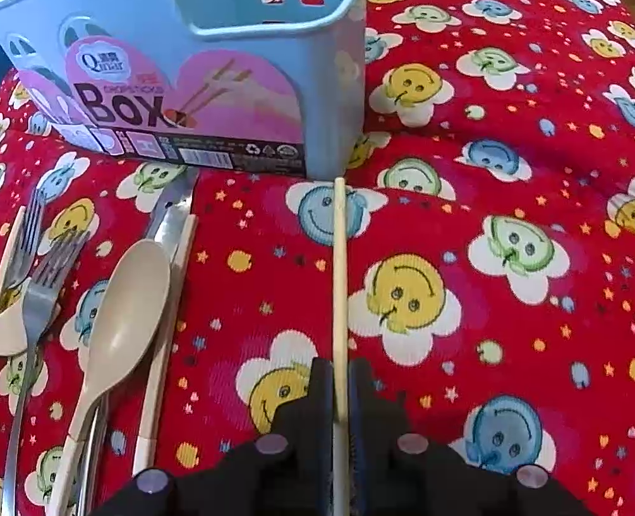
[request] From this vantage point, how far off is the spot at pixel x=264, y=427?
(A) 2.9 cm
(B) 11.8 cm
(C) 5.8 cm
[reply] B
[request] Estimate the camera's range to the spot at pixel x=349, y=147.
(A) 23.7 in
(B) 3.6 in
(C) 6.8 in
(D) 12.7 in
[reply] C
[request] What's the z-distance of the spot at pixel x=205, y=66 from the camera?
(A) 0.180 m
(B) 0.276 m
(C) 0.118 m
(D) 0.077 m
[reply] C
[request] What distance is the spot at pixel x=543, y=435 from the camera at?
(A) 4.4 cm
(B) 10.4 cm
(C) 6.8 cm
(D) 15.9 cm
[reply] B
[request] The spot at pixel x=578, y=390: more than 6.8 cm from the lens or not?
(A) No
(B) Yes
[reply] B
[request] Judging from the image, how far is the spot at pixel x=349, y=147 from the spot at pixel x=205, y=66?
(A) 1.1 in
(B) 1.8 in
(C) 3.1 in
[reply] C
